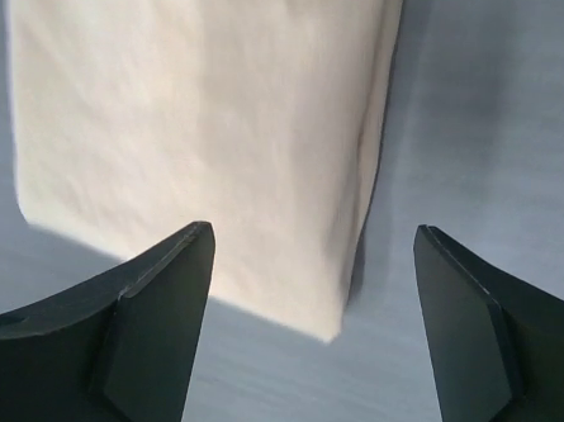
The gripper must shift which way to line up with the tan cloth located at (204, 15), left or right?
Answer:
left
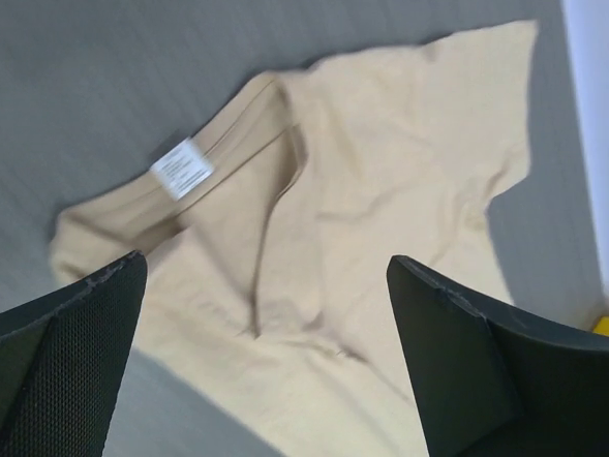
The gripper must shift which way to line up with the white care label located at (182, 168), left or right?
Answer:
left
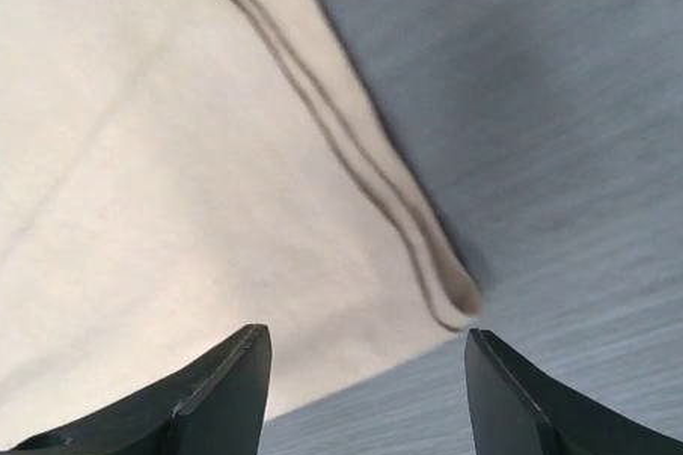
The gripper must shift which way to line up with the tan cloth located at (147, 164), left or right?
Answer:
left
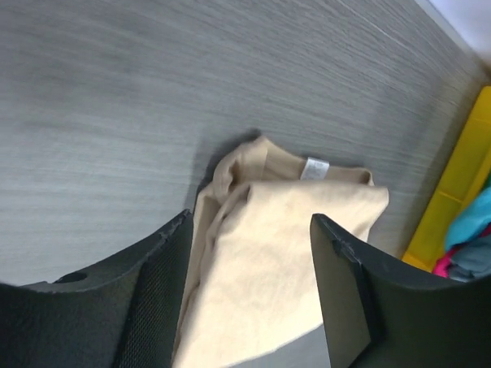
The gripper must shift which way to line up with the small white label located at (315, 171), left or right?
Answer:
right
